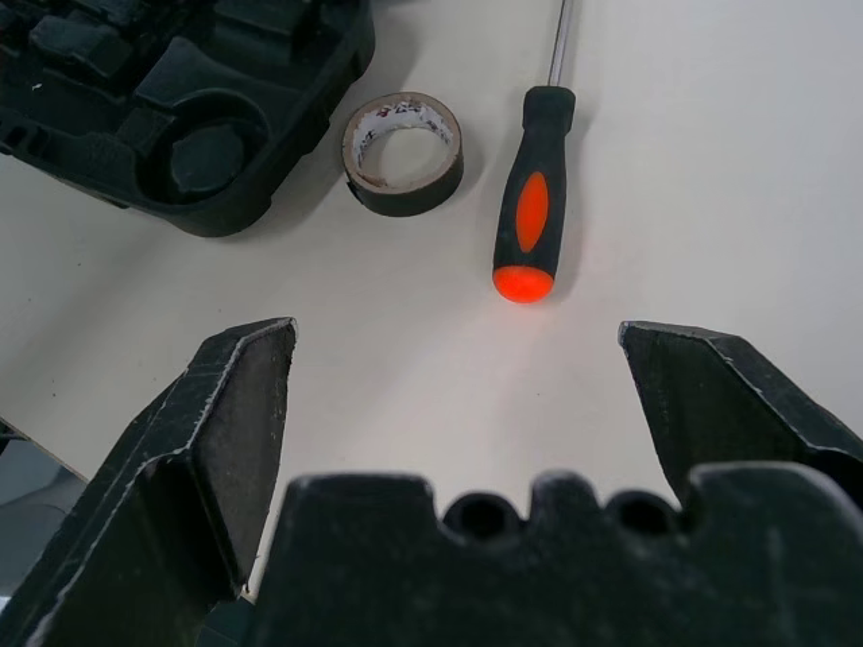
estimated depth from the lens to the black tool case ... 230 mm
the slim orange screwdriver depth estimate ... 200 mm
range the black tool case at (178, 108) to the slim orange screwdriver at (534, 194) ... 157 mm
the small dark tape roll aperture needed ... 50 mm
